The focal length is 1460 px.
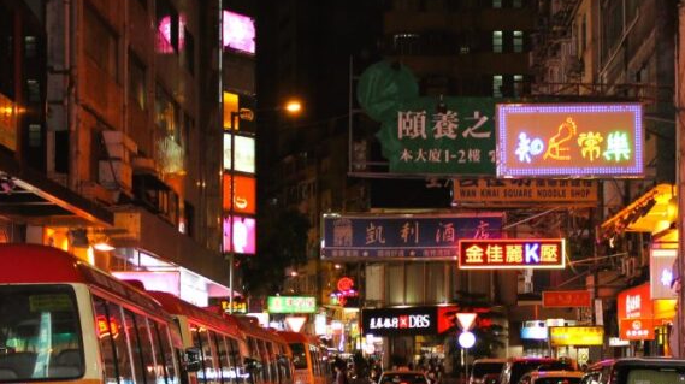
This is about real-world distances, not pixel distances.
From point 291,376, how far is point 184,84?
70.2 feet

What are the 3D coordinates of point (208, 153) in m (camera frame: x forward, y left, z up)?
(60.83, 5.53, 1.59)

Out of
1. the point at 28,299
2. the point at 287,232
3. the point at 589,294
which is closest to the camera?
the point at 28,299

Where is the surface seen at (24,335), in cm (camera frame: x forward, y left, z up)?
(1111, 240, -108)

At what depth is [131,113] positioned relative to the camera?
41.2 m

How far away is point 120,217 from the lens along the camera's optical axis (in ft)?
109

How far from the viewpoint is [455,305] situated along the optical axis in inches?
3033

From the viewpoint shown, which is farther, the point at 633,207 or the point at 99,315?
the point at 633,207

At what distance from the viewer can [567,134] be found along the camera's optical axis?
78.2 feet

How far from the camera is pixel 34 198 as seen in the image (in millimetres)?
24829

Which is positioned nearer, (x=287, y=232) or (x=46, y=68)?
(x=46, y=68)

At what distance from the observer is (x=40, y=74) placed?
31.4m

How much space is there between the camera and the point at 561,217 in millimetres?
51151

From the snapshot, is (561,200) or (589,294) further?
(589,294)

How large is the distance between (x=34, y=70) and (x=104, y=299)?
66.5 ft

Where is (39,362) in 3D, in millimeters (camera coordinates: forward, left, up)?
(10979, 2268, -1280)

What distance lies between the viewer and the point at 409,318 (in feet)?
238

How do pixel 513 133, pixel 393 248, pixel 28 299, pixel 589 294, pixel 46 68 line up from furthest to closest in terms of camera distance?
pixel 589 294
pixel 393 248
pixel 46 68
pixel 513 133
pixel 28 299

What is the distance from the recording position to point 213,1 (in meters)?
60.7

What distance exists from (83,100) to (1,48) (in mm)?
6388

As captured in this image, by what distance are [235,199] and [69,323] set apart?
56.1 meters

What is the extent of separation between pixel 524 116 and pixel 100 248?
1410 cm

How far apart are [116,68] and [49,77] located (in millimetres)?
6231
